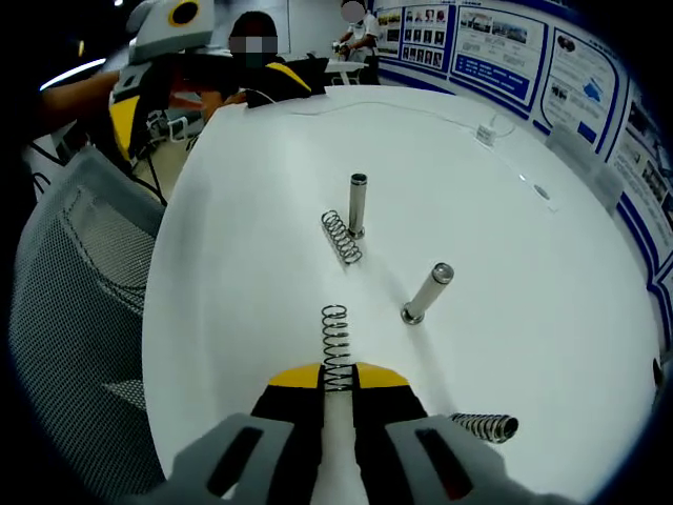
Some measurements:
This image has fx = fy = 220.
Along the viewing direction, how far away is pixel (332,229)? Use a full sentence.
=> In camera coordinates, pixel (332,229) has a depth of 19.0 cm.
Can you tell if pixel (354,72) is closer to the camera than pixel (497,260)?
=> no
Depth of pixel (283,369) minus depth of pixel (444,283)? Use a full sentence.
=> Depth-wise, pixel (283,369) exceeds pixel (444,283) by 2.6 cm.
Quick one: depth of pixel (425,166)? Use a full sentence.
=> In this image, the depth of pixel (425,166) is roughly 26.6 cm.
Depth reading at pixel (481,283)? Use a full sentence.
=> From the viewpoint of this photo, pixel (481,283) is 16.4 cm away.
